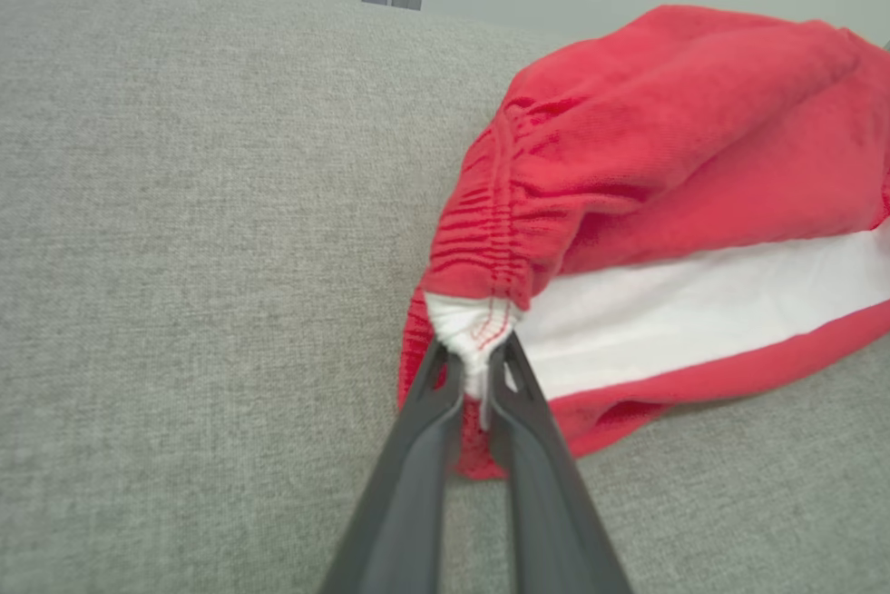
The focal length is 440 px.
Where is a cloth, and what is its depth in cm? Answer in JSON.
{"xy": [649, 128], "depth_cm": 10.8}
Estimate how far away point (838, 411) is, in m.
0.15
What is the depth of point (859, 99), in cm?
18.6
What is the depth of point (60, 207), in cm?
12.6
